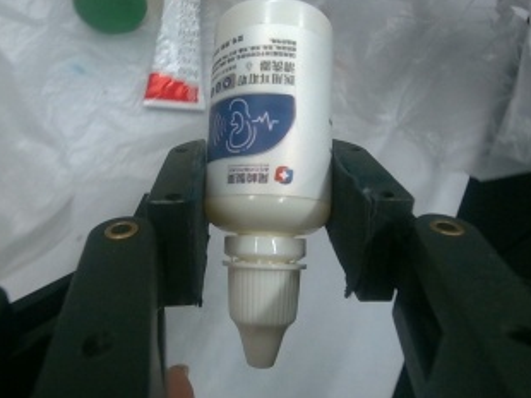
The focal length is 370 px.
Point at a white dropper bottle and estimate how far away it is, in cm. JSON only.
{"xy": [268, 143], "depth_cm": 9.2}
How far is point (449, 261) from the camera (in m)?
0.064
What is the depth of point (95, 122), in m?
0.197
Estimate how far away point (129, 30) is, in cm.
22.1
